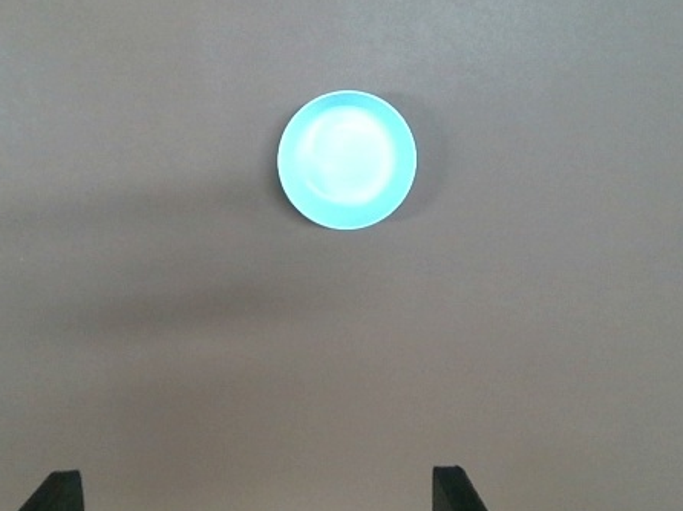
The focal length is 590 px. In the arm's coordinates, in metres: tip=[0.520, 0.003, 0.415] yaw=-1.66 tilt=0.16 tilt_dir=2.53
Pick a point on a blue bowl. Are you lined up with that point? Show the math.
Blue bowl: pixel (346, 153)
Spot straight below the gripper: (316, 216)
Error right in the image ≈ 0.028 m
Error up in the image ≈ 0.057 m
Image right, in the arm's axes = (cos(yaw), sin(yaw)) = (cos(-1.66), sin(-1.66)) = (-0.089, -0.996)
Image up, in the arm's axes = (-sin(yaw), cos(yaw)) = (0.996, -0.089)
Move = error right * image right + error up * image up = 0.028 * (-0.089, -0.996) + 0.057 * (0.996, -0.089) = (0.054, -0.033) m
Target = tip + move = (0.520, 0.003) + (0.054, -0.033) = (0.574, -0.030) m
Length of the move = sqrt(0.054^2 + (-0.033)^2) = 0.063 m
Lined up (within 0.02 m)? 0.063 >= 0.02, so no
